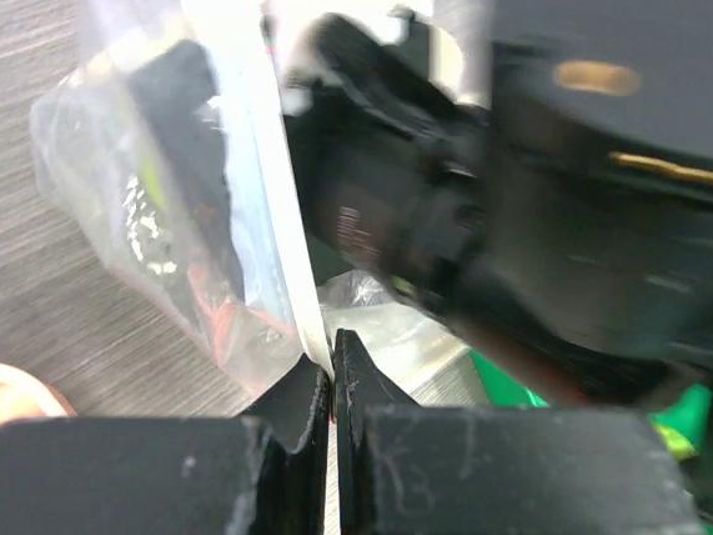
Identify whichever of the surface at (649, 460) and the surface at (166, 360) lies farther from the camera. The surface at (166, 360) sits farther back.
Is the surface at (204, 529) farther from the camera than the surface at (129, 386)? no
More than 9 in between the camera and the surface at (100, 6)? yes
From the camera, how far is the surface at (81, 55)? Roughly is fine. It's about 11 in away.
